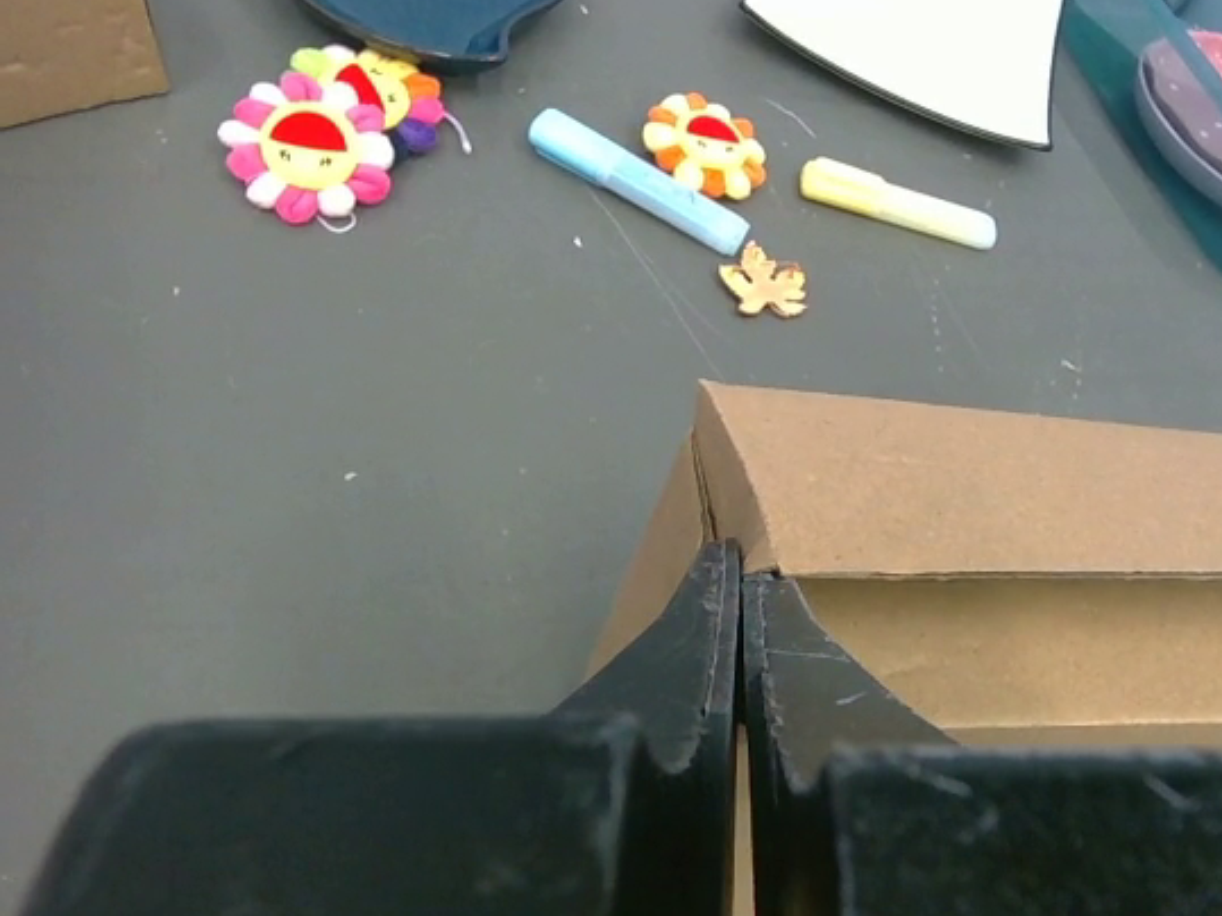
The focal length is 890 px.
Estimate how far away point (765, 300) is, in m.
0.437
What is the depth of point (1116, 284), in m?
0.542
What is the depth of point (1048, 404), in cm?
46.8
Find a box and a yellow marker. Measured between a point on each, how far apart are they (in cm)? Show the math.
Box: at (78, 44), depth ≈ 35.4 cm
Yellow marker: at (833, 182), depth ≈ 48.5 cm
Difference in the image plane ≈ 32.0 cm
Depth difference = 48.5 - 35.4 = 13.1 cm
Straight-line distance = √(difference in the image plane² + depth difference²) = √(32.0² + 13.1²) = 34.6 cm
